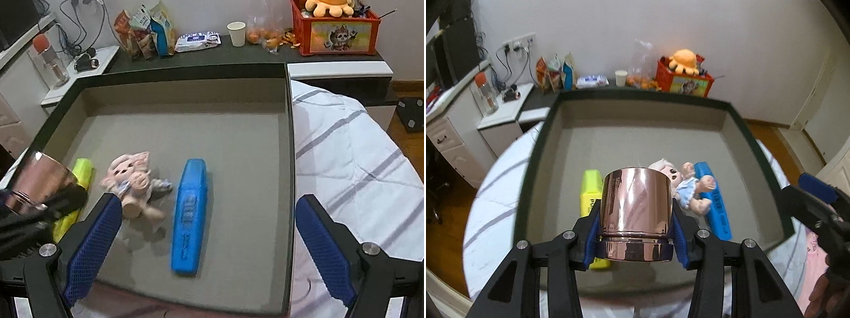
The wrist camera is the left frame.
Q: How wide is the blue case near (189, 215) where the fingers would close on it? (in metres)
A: approximately 0.027 m
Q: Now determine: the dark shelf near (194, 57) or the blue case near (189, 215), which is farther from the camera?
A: the dark shelf
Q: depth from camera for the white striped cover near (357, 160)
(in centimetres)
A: approximately 22.1 cm
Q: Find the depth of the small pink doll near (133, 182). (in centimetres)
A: approximately 18.8 cm
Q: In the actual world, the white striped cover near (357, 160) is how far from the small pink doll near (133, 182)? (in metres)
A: approximately 0.208 m
